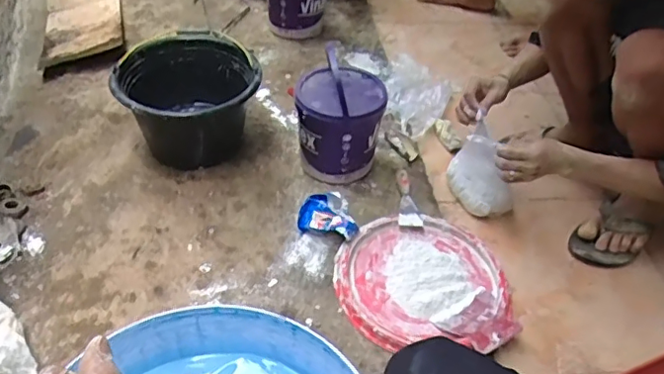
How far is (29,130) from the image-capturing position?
4.153ft

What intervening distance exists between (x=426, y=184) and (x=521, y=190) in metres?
0.237

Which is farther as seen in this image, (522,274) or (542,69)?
(542,69)

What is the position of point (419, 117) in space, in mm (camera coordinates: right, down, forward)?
(214, -170, 1353)

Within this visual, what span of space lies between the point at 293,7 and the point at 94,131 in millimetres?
638

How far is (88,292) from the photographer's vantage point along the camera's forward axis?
96.2 centimetres

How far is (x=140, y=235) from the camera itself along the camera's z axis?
105.8 centimetres

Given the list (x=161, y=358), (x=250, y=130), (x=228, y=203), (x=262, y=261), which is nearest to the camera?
(x=161, y=358)

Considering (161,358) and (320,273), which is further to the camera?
(320,273)

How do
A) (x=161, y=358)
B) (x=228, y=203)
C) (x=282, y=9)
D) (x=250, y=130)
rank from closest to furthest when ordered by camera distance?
(x=161, y=358) → (x=228, y=203) → (x=250, y=130) → (x=282, y=9)

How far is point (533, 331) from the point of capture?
95.0 centimetres

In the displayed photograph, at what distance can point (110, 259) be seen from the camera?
1016mm

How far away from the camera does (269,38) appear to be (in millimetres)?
1606

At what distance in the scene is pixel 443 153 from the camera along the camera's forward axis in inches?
50.24

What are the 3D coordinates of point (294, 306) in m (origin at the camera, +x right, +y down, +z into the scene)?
(-0.064, 0.207, 0.962)

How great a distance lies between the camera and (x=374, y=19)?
178.0cm

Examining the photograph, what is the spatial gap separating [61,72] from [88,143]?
1.009 ft

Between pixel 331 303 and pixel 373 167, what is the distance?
34.1 cm

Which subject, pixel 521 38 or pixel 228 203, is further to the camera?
pixel 521 38

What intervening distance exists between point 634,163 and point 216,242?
2.551ft

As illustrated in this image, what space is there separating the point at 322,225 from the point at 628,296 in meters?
0.582

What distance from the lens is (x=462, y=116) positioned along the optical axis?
1.142 m

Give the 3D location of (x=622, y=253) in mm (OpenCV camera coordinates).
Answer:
(557, 128, 1060)
